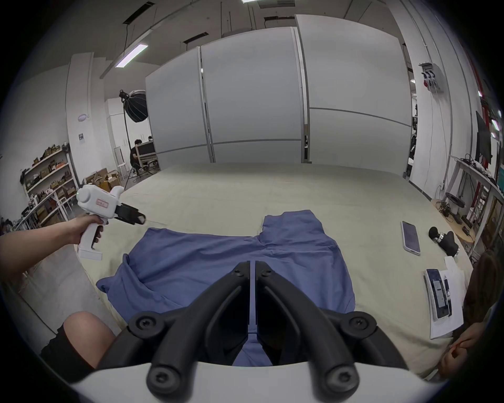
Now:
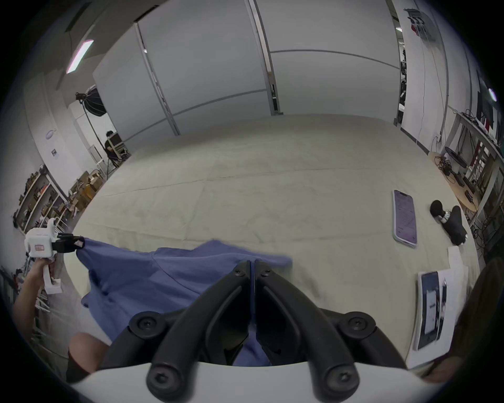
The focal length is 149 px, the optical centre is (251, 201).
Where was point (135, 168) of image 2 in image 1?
[177, 179]
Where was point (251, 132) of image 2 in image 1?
[294, 174]
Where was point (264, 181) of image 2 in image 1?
[315, 209]
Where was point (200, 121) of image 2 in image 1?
[237, 156]
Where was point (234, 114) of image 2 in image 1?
[269, 156]
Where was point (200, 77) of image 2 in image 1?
[246, 116]
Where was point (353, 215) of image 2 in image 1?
[377, 234]
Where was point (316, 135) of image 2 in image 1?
[346, 183]
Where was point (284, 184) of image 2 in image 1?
[330, 213]
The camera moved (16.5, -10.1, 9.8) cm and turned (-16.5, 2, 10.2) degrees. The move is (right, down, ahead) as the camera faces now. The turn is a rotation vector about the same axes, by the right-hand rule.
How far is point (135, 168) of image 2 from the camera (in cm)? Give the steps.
Match in image 1: (177, 179)
Lens distortion: too large to triangulate
Depth ≈ 74.8 cm
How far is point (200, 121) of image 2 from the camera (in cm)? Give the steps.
Match in image 1: (237, 156)
Lens distortion: too large to triangulate
Depth ≈ 124.2 cm
